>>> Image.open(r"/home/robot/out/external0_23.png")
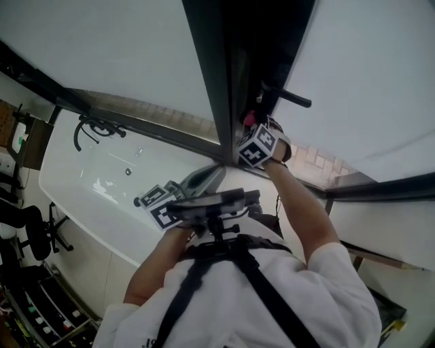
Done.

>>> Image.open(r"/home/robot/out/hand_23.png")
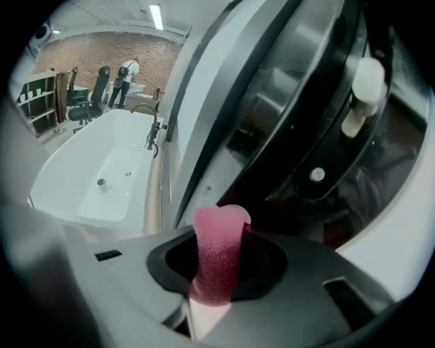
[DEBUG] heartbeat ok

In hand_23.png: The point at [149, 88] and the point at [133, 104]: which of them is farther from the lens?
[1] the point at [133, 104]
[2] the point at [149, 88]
[2]

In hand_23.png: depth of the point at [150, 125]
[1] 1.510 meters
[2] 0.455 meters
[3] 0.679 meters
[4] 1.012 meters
[4]

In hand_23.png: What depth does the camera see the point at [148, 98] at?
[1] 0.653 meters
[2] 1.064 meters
[2]

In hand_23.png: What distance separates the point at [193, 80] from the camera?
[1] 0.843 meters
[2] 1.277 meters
[1]

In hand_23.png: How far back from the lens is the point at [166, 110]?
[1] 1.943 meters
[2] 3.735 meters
[1]

